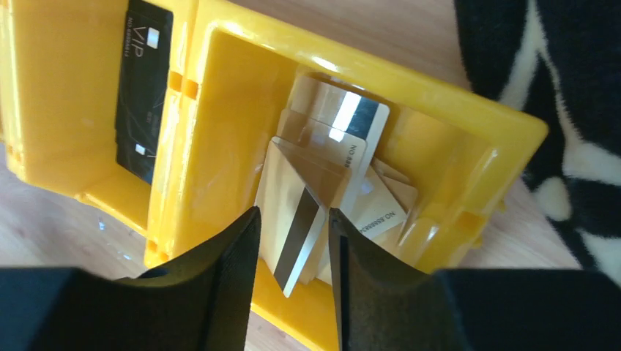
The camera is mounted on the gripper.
How far from the tips of my gripper is the black card at (147, 33)? (Unit: inches) Number only.

6.2

